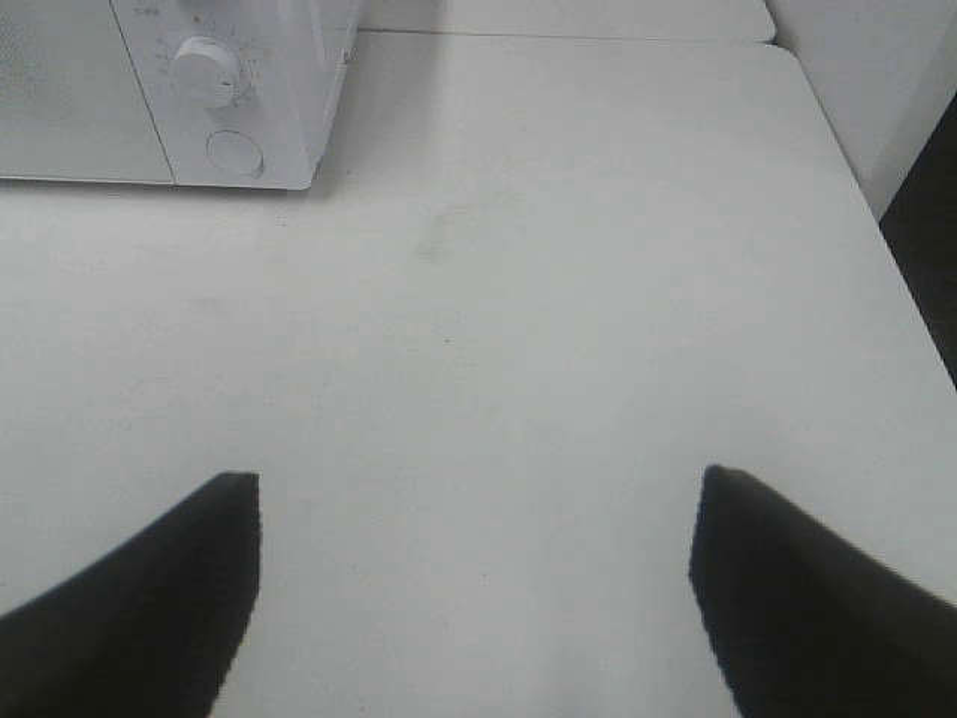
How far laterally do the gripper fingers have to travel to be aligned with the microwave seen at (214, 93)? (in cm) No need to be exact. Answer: Something like 15 cm left.
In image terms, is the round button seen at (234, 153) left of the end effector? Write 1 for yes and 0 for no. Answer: 1
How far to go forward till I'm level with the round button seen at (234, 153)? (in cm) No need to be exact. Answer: 40 cm ahead.
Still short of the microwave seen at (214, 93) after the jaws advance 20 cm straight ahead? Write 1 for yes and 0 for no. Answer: 1
